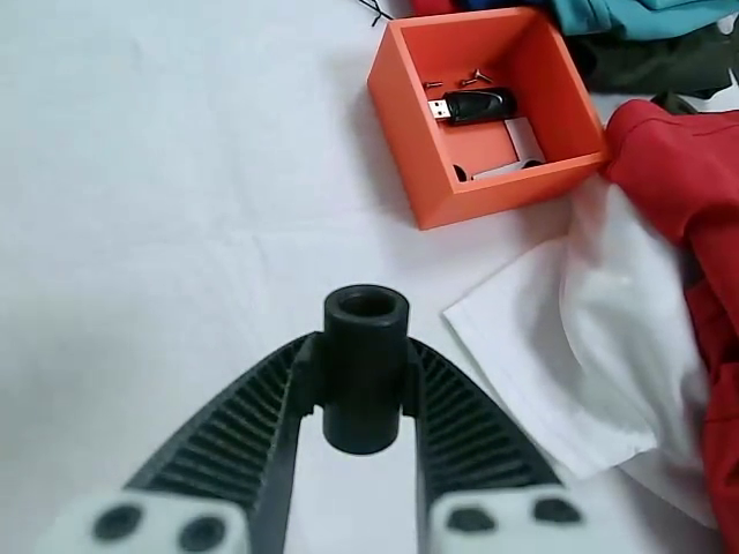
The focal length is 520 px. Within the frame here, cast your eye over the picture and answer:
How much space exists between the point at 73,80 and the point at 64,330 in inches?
5.24

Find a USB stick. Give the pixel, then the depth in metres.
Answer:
[475, 106], 0.309 metres

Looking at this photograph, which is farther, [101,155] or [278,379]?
[101,155]

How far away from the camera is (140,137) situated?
27.2cm

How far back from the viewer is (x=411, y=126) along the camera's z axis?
0.897 feet

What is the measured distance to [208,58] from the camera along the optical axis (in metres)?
0.294

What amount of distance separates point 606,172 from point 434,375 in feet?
0.687

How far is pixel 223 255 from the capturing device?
264 millimetres

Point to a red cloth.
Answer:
[681,184]

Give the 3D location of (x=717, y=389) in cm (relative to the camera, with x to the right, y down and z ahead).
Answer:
(15.4, 5.1, 23.8)

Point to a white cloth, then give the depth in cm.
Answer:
(566, 346), 29.1 cm

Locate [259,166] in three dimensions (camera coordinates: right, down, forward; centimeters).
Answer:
(-6.6, -6.0, 28.3)

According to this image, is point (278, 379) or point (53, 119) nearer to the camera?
point (278, 379)

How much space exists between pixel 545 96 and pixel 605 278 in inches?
4.60

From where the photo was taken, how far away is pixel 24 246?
0.243 m

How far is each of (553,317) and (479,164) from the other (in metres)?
0.100

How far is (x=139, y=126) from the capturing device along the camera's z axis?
0.273 meters

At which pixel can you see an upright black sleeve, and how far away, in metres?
(364,397), 0.131 metres

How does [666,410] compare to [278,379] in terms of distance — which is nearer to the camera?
[278,379]

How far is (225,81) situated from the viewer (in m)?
0.293

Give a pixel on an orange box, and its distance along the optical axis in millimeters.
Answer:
(484, 191), 258 millimeters

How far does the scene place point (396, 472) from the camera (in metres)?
0.252
